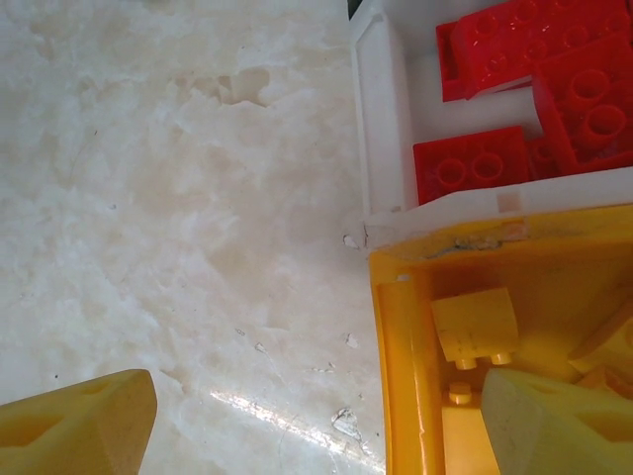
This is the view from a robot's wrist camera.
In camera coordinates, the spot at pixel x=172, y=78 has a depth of 279 millimeters.
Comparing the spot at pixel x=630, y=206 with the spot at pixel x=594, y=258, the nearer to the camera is the spot at pixel x=630, y=206.
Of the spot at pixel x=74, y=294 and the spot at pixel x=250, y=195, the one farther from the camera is the spot at pixel x=74, y=294.
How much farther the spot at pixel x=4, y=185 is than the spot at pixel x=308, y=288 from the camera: 101 millimeters.
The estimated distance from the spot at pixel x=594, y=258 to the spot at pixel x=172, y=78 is 281 millimeters.
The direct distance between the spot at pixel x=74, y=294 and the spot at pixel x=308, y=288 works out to 182 millimeters.
